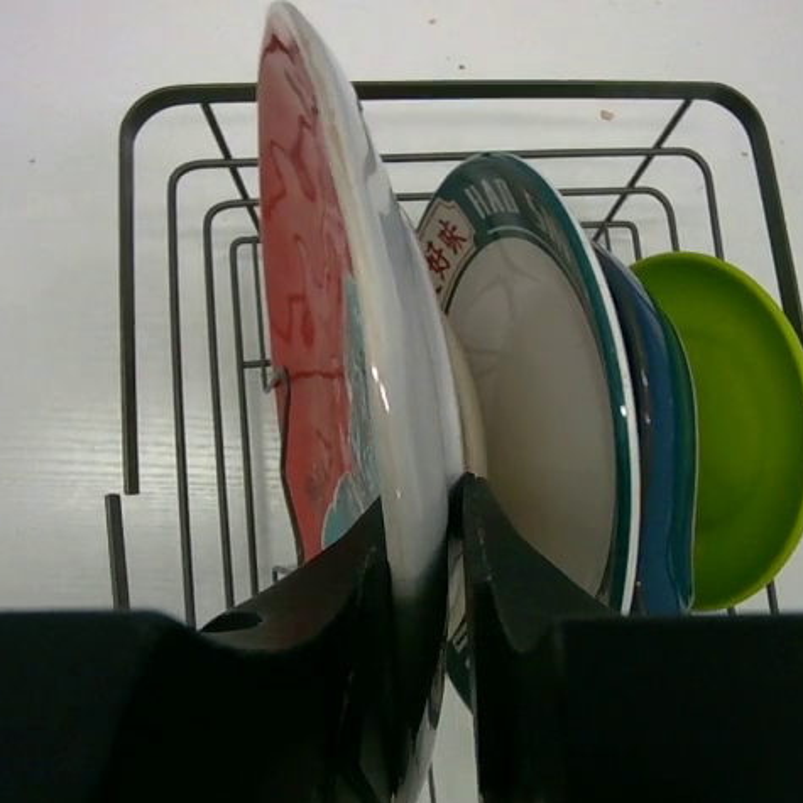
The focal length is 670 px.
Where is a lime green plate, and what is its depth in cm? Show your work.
Position in the image: (758, 415)
Edge pixels: (712, 257), (770, 580)
Apparent size = √((770 - 712)² + (580 - 257)²) = 328 px
Actual size ≈ 12.1 cm
Distance = focal length × actual size / apparent size = 670 × 12.1 / 328 = 24.7 cm
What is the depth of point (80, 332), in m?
0.32
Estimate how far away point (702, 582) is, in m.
0.26
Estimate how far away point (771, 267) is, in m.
0.39
